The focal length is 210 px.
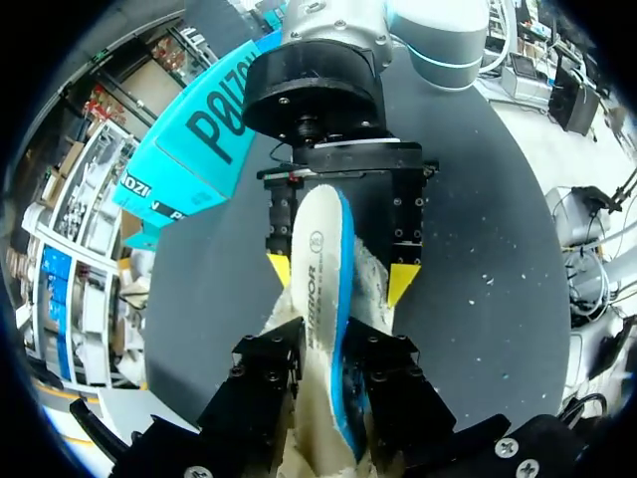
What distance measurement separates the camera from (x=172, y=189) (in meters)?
0.253

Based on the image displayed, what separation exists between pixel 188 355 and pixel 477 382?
0.352 meters

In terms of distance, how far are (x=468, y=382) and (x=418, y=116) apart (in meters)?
0.303

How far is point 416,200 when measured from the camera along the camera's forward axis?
12.1cm

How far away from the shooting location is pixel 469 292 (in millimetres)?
142

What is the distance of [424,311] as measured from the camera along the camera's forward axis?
0.153m

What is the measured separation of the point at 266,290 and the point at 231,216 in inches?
5.24

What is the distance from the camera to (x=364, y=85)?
2.91 inches

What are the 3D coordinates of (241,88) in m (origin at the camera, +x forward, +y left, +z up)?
(0.290, 0.164, 0.301)

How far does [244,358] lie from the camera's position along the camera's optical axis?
0.075 m

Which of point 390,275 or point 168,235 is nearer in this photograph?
point 390,275

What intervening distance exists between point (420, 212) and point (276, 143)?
0.268 meters

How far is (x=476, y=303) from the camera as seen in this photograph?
137 millimetres

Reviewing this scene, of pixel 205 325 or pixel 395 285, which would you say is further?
pixel 205 325

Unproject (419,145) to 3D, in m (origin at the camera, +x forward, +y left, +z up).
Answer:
(0.107, -0.055, 0.060)

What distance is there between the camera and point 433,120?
0.691 ft

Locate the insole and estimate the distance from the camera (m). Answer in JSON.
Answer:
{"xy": [323, 300], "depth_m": 0.110}

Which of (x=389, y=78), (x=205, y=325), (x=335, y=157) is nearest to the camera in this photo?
(x=335, y=157)
